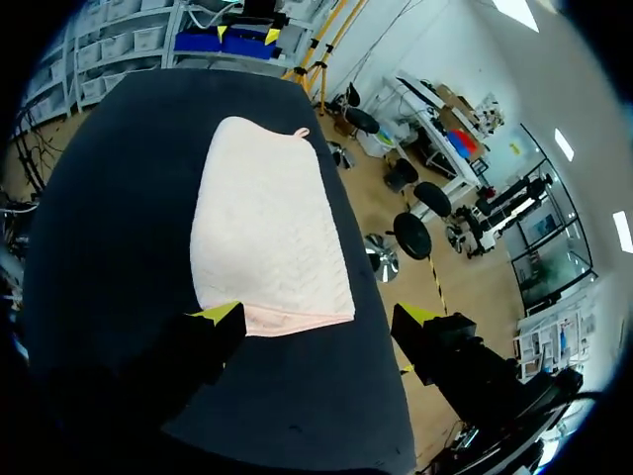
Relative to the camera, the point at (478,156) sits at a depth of 7.1 feet.
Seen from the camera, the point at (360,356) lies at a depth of 0.9 feet.
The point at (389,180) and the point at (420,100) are 3.0 feet apart.
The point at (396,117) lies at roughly 7.4 feet from the camera.
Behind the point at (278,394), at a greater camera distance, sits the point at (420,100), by 4.5 feet.
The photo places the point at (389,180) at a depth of 6.2 feet.
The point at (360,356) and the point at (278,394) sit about 0.4 feet from each other.
